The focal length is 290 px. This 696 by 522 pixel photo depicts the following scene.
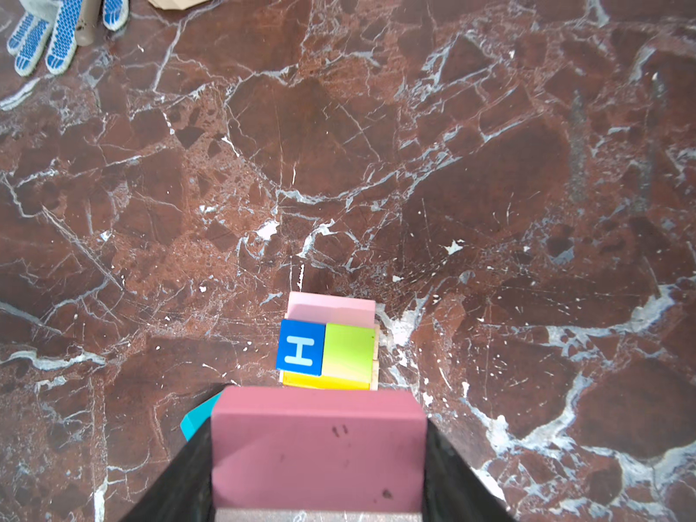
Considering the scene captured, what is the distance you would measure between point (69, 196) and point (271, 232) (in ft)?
0.77

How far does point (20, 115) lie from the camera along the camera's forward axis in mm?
307

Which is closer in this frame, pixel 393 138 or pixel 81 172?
pixel 393 138

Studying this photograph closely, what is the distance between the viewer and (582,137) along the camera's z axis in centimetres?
25.4

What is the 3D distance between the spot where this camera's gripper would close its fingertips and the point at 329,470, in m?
0.01

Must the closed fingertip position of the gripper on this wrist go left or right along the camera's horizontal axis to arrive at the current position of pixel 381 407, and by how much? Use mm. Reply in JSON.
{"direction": "right", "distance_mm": 21}

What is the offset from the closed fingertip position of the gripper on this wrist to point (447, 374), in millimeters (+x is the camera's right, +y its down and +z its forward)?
(85, 29, 139)

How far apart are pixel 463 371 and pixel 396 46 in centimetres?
27.1

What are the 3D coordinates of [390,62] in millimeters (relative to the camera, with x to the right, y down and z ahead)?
(38, -171, 278)

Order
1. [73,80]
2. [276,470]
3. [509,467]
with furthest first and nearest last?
[73,80] → [509,467] → [276,470]

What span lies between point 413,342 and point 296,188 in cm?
15.9

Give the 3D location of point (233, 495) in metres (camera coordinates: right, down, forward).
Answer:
(-0.034, 0.064, 0.082)

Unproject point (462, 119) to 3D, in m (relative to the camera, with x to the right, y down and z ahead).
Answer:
(0.095, -0.112, 0.264)

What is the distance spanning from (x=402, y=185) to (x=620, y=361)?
7.55 inches

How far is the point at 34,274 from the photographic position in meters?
0.27

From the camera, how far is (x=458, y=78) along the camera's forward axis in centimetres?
27.1

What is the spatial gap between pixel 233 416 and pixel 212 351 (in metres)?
0.19

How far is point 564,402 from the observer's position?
0.22 m

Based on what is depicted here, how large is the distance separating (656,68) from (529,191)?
0.13 metres

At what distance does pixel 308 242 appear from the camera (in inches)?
10.10

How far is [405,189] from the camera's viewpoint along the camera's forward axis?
25.8 cm

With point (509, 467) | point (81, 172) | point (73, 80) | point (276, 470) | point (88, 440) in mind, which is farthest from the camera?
point (73, 80)

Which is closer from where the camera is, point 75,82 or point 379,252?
point 379,252

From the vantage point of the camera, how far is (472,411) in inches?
8.93

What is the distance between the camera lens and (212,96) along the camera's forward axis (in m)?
0.29

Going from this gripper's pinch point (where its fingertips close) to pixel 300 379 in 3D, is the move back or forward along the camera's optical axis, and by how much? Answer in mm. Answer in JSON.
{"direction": "forward", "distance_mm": 99}

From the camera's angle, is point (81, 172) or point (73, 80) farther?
point (73, 80)
